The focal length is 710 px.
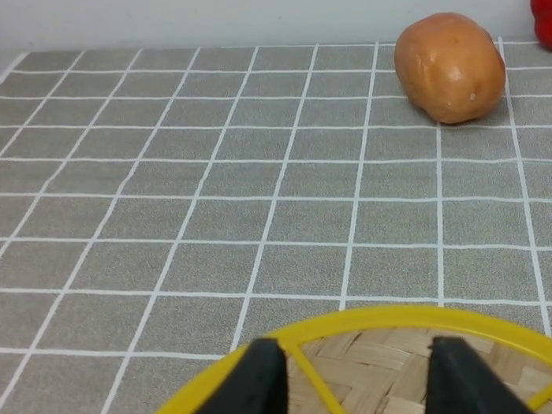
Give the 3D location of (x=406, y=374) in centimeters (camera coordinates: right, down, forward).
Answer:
(5.0, 6.5, 27.2)

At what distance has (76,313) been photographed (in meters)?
0.329

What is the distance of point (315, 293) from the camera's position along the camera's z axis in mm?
318

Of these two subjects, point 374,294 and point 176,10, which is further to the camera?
point 176,10

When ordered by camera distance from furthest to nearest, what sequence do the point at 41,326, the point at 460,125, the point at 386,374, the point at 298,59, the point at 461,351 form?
the point at 298,59, the point at 460,125, the point at 41,326, the point at 386,374, the point at 461,351

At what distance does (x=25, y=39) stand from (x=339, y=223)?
0.311 meters

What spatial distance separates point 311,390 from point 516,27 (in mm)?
325

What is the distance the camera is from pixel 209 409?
0.091m

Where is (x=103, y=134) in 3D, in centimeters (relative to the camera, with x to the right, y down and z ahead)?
(-10.3, -4.4, 44.2)

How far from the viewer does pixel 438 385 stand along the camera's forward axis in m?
0.102

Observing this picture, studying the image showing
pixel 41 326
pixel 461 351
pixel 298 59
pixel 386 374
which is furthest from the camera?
pixel 298 59

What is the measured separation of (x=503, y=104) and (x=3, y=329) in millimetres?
293

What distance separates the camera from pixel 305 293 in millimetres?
319

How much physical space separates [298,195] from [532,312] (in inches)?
5.33

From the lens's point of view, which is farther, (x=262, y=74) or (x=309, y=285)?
(x=262, y=74)

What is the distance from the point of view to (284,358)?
10.6cm

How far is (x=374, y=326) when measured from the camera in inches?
11.65

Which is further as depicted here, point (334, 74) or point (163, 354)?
point (334, 74)

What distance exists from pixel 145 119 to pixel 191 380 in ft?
0.682

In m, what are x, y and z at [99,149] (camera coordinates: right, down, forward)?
(-0.103, -0.034, 0.430)

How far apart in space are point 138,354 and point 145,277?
0.046 meters

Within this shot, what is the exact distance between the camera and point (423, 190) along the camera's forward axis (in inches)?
14.31

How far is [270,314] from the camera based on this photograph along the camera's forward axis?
0.313 metres
